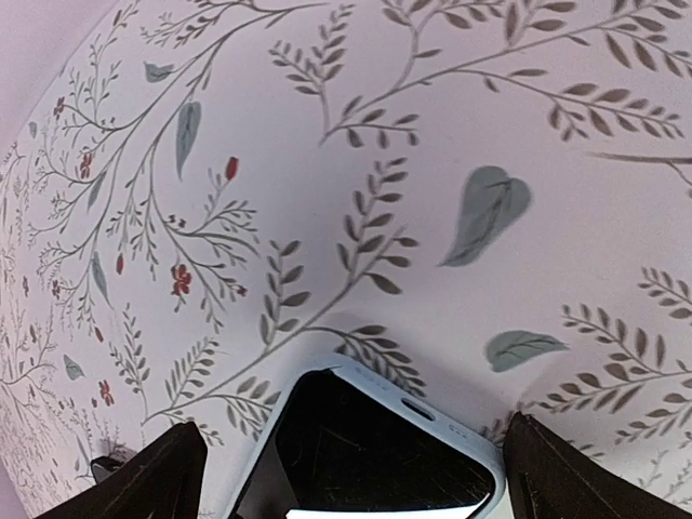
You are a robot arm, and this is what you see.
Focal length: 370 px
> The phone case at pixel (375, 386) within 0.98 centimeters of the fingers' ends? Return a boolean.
false
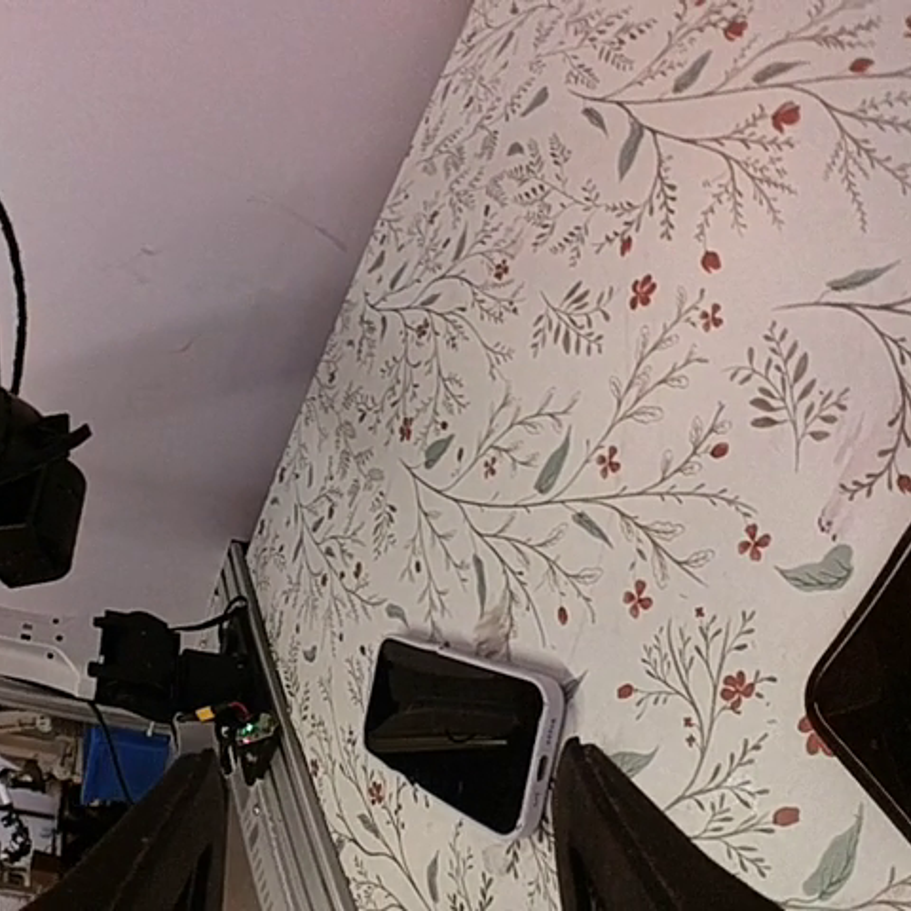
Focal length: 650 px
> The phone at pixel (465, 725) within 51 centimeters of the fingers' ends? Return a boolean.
true
